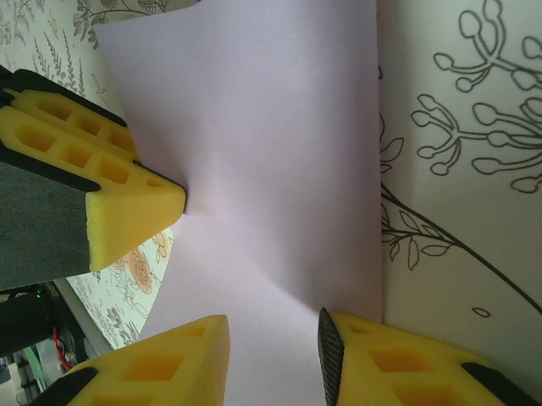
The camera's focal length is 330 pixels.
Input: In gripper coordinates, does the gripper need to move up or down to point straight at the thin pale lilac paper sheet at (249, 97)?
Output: up
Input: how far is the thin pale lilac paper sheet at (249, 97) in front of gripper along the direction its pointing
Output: 2.7 cm
